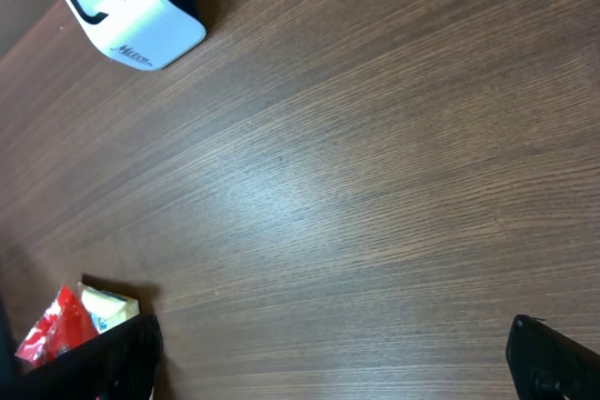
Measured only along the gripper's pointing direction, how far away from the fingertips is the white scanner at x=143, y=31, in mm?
The white scanner at x=143, y=31: 255 mm.

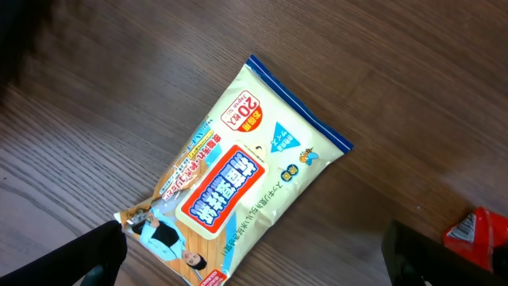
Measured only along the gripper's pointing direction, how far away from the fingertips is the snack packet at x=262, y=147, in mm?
The snack packet at x=262, y=147: 156 mm.

